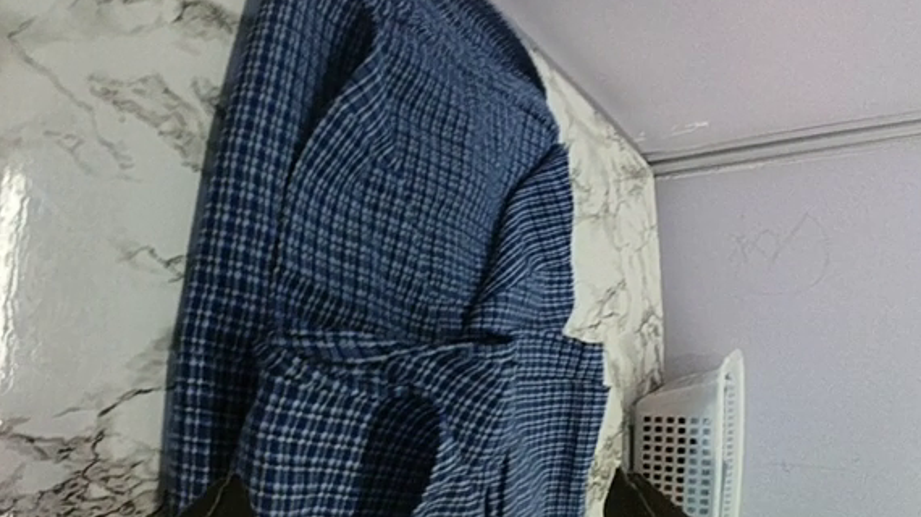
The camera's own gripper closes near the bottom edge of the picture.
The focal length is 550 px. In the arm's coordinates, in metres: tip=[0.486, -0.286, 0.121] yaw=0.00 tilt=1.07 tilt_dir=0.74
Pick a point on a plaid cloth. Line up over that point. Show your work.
Plaid cloth: at (375, 364)
Spot straight below the gripper: (175, 436)
Gap right in the image ≈ 0.043 m
Gap up in the image ≈ 0.025 m
Image right, in the arm's axes = (cos(yaw), sin(yaw)) = (cos(0.00), sin(0.00)) = (1.000, 0.000)
Image up, in the arm's axes = (-sin(yaw), cos(yaw)) = (0.000, 1.000)
Move = gap right × image right + gap up × image up = 0.043 × (1.000, 0.000) + 0.025 × (0.000, 1.000) = (0.043, 0.025) m
Goal = tip + move = (0.486, -0.286) + (0.043, 0.025) = (0.529, -0.261) m
Distance to move = √(0.043² + 0.025²) = 0.050 m
Lined up to begin with (within 0.02 m)? 0.050 ≥ 0.02, so no
